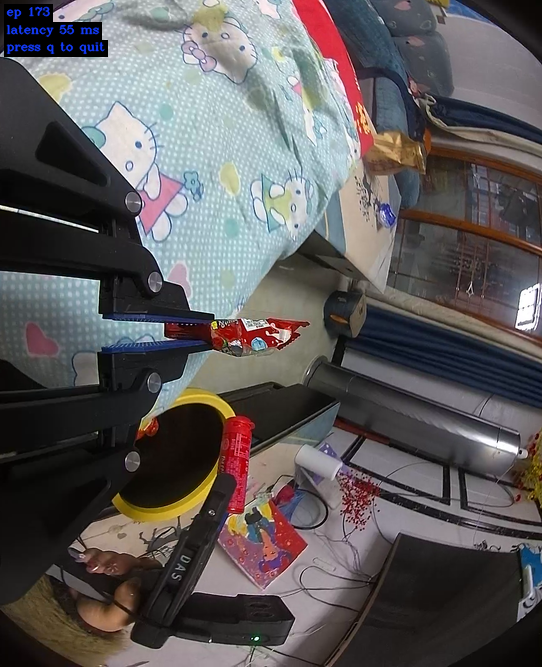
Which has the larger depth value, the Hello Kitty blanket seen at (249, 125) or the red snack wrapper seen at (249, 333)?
The Hello Kitty blanket.
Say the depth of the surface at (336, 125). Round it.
1 ft.
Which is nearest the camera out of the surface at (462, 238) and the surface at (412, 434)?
The surface at (412, 434).
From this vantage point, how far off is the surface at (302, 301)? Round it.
5 ft.
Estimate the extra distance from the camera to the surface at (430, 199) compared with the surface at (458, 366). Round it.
1 ft.
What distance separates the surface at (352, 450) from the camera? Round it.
5 ft.
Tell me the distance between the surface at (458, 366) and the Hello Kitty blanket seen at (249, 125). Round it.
7 ft.
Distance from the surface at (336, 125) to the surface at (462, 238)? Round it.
7 ft.
